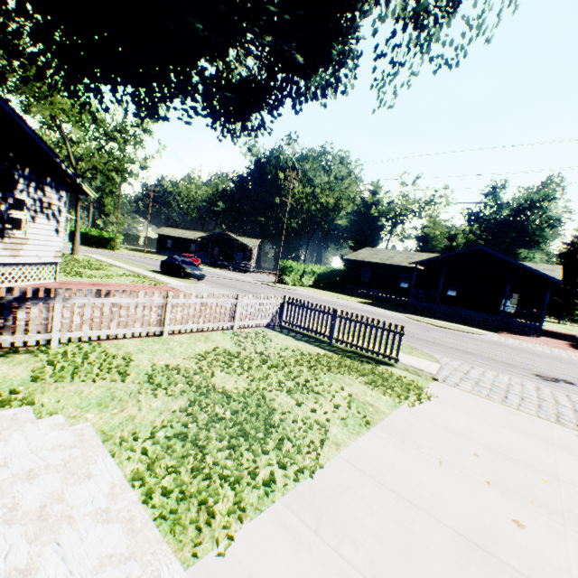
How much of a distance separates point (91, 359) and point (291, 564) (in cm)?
547

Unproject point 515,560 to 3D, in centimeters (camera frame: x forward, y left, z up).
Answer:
(296, -232, -278)

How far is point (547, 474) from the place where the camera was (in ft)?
14.9

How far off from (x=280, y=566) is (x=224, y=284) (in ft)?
73.2

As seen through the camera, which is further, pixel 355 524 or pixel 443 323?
pixel 443 323

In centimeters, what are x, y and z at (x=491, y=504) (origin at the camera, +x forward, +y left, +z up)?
(371, -260, -276)

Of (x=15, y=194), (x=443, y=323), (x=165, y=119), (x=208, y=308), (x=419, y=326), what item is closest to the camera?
(x=165, y=119)

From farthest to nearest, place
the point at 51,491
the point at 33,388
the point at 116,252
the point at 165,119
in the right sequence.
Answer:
1. the point at 116,252
2. the point at 165,119
3. the point at 33,388
4. the point at 51,491

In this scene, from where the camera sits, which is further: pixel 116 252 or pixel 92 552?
pixel 116 252

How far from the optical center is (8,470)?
216 cm

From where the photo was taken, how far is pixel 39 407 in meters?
4.04

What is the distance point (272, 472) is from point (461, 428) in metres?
4.13

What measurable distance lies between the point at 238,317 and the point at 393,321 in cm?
1210

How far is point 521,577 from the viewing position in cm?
279

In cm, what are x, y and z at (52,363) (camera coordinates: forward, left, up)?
(545, 446, -141)

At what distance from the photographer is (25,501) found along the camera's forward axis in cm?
215

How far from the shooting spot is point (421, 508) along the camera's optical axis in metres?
3.44

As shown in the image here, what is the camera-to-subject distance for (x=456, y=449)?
486 cm

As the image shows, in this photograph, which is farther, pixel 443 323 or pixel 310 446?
pixel 443 323

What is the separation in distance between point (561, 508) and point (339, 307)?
1750 cm

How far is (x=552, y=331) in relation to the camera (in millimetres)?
29672

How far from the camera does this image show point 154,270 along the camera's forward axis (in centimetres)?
2584

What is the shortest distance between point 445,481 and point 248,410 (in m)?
3.05
